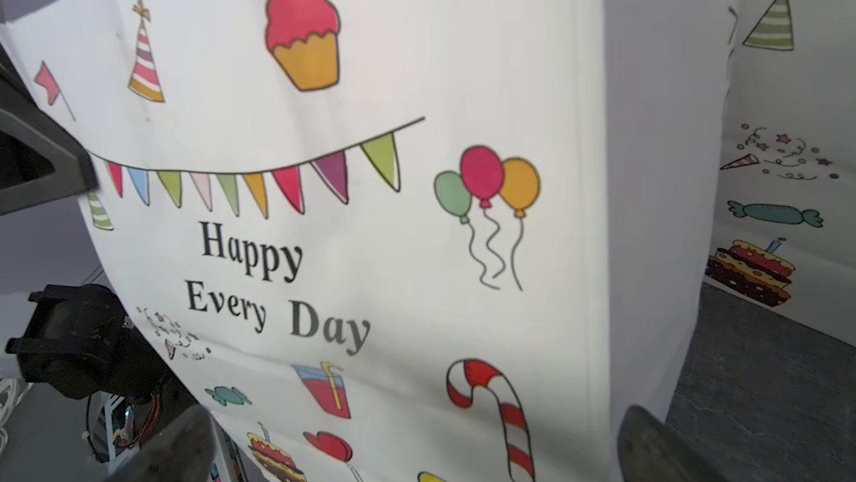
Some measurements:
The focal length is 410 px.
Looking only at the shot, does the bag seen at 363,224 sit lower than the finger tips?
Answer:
No.
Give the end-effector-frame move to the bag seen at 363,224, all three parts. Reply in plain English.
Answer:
It's 1.3 centimetres left, 3.7 centimetres up and 2.6 centimetres forward.
